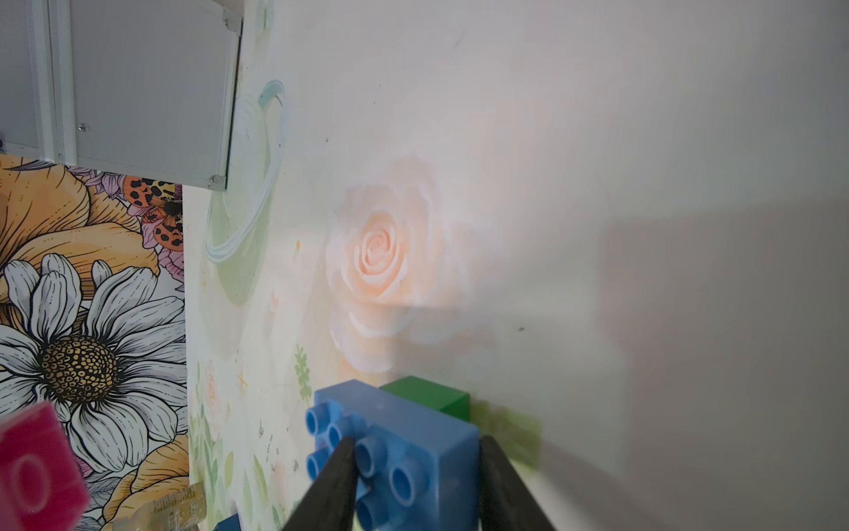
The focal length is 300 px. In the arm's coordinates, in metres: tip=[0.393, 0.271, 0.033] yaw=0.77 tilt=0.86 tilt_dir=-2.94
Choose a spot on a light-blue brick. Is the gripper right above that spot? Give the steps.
Light-blue brick: pixel (413, 423)
Spot straight below the gripper: (418, 447)
Error right in the image ≈ -0.004 m
Error up in the image ≈ 0.004 m
Image right, in the arm's axes = (cos(yaw), sin(yaw)) = (cos(0.77), sin(0.77)) = (0.718, 0.696)
Image up, in the arm's axes = (-sin(yaw), cos(yaw)) = (-0.696, 0.718)
Move = error right · image right + error up · image up = -0.004 · (0.718, 0.696) + 0.004 · (-0.696, 0.718) = (-0.006, 0.000) m
Goal = tip + move = (0.393, 0.271) + (-0.006, 0.000) = (0.387, 0.271) m
Length of the move = √((-0.006)² + 0.000²) = 0.006 m
Lined up (within 0.02 m)? 0.006 < 0.02, so yes
